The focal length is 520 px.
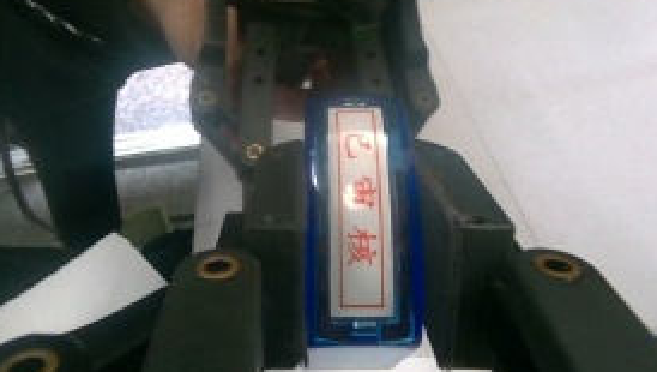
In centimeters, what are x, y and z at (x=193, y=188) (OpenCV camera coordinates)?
(-33.3, 0.5, 127.0)

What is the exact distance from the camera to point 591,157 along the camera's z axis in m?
0.348

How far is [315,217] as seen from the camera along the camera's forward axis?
9.0 cm

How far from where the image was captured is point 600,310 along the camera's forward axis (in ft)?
0.210

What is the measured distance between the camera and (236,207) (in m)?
0.335

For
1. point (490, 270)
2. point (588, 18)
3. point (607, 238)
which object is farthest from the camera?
point (588, 18)

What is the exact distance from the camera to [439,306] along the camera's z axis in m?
0.083

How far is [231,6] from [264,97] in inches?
1.50

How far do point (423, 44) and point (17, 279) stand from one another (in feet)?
0.963

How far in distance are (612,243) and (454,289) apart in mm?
267

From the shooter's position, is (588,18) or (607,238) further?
(588,18)

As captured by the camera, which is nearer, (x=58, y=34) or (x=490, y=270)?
(x=490, y=270)

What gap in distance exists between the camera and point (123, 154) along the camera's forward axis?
4.464 ft

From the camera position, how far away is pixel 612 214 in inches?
12.48

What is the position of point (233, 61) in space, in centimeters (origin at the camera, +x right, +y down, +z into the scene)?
(-3.2, -4.2, 17.3)

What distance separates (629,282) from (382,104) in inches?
9.81

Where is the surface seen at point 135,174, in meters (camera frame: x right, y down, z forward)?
(-0.496, -0.031, 1.318)

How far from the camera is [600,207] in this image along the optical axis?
12.64 inches

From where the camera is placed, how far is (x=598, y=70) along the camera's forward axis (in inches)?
16.10

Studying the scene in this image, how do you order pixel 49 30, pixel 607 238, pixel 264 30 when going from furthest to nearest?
1. pixel 607 238
2. pixel 49 30
3. pixel 264 30

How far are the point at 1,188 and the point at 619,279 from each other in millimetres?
1436

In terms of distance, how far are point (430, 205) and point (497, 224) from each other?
0.52 inches

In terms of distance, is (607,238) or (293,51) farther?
(607,238)
